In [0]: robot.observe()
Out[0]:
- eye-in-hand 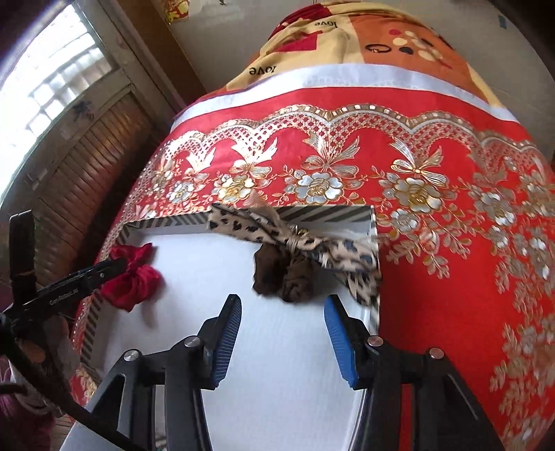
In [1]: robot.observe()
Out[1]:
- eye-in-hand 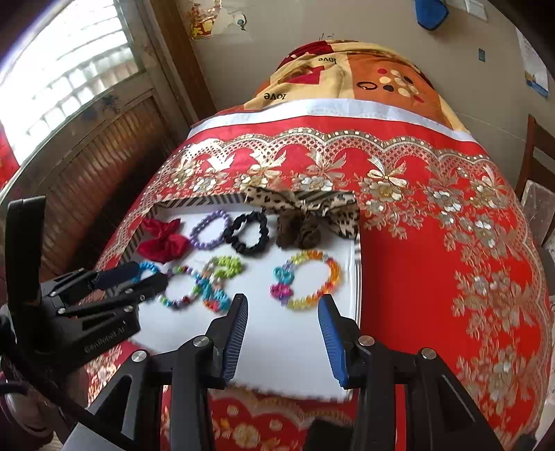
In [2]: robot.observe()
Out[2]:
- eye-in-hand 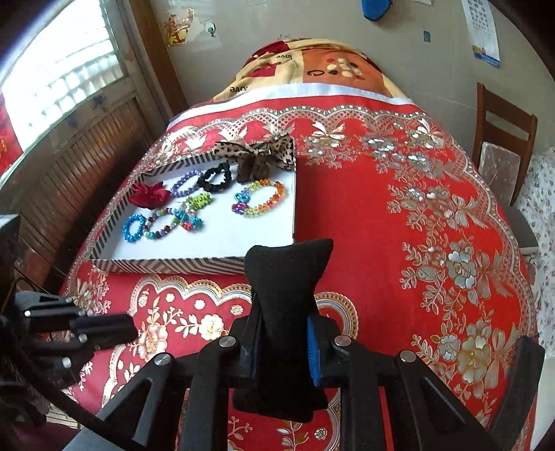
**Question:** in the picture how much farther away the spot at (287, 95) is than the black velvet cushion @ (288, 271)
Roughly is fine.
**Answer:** roughly 12in

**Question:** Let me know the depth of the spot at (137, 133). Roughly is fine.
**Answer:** roughly 23in

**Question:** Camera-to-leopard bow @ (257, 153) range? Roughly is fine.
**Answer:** roughly 12in

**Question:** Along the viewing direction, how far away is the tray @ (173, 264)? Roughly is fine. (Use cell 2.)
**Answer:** roughly 8in

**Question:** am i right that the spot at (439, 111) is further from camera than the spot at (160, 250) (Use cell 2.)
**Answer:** yep

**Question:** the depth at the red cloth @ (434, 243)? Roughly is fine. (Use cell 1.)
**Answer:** roughly 9in

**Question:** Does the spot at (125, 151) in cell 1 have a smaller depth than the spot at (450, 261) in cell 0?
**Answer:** nope

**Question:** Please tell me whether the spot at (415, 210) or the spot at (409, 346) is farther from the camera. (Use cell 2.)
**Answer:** the spot at (415, 210)

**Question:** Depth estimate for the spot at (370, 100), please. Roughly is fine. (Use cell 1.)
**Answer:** roughly 13in

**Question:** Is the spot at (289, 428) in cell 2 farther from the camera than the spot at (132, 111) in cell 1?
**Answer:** nope

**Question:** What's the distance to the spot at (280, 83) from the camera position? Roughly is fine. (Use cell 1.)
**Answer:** roughly 17in

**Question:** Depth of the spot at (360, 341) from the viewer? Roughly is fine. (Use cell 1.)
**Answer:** roughly 3in

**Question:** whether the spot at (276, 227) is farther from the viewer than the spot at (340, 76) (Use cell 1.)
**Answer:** nope

